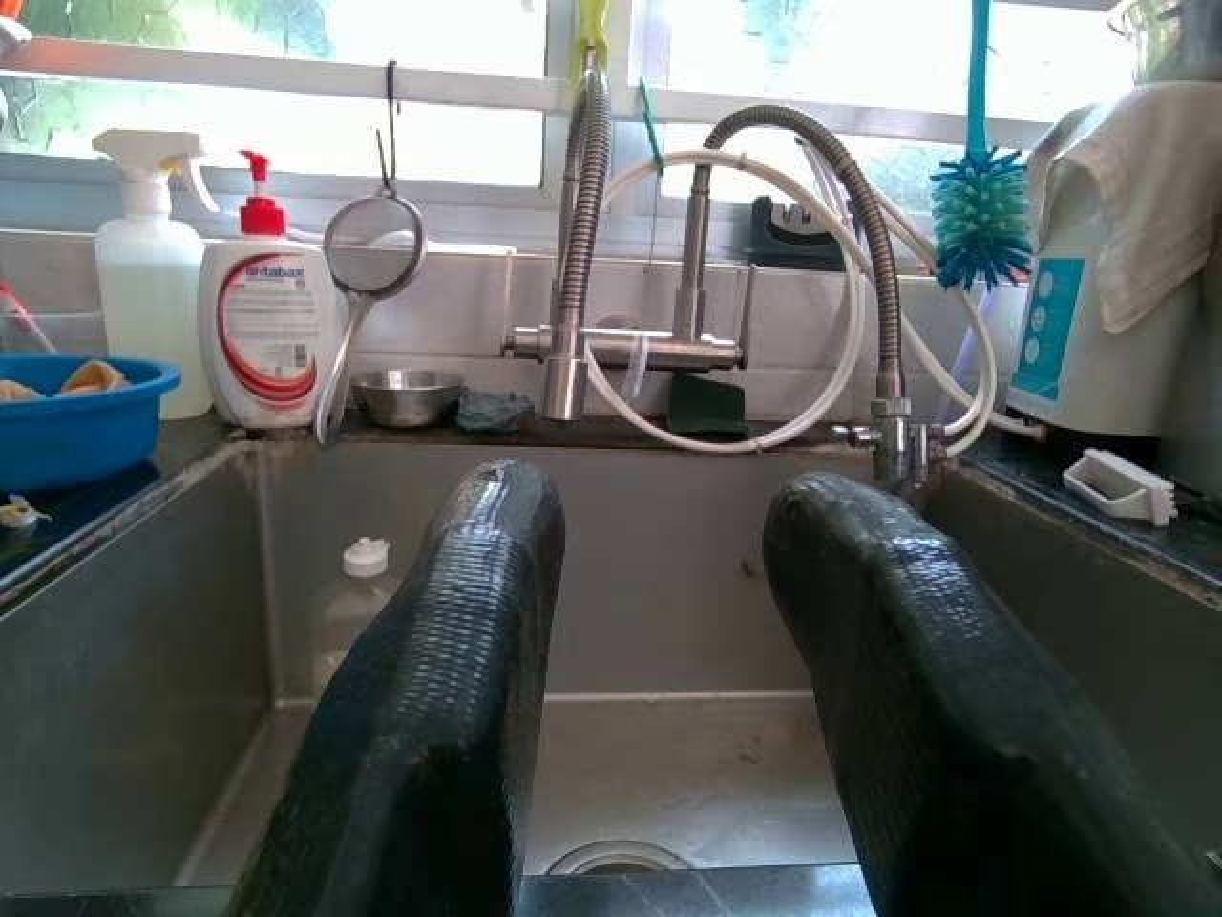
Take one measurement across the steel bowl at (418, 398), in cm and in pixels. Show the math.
Physical span: about 7.2 cm
Endpoints: (356, 398), (457, 398)
Span in pixels = 457 - 356 = 101 px
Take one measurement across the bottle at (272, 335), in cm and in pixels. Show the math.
Physical span: about 15.7 cm
Endpoints: (272, 199), (272, 426)
Span in pixels = 426 - 199 = 227 px
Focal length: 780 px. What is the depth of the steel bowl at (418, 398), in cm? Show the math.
Distance = focal length * physical span / span in pixels = 780 * 7.2 / 101 = 55.6 cm
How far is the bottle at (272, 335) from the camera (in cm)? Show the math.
Distance = focal length * physical span / span in pixels = 780 * 15.7 / 227 = 53.9 cm
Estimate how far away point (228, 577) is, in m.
0.508
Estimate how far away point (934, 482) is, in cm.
59.0
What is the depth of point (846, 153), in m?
0.490
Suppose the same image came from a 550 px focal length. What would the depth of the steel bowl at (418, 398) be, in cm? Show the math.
Distance = focal length * physical span / span in pixels = 550 * 7.2 / 101 = 39.2 cm
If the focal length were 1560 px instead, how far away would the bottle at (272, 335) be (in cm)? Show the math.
Distance = focal length * physical span / span in pixels = 1560 * 15.7 / 227 = 107.9 cm
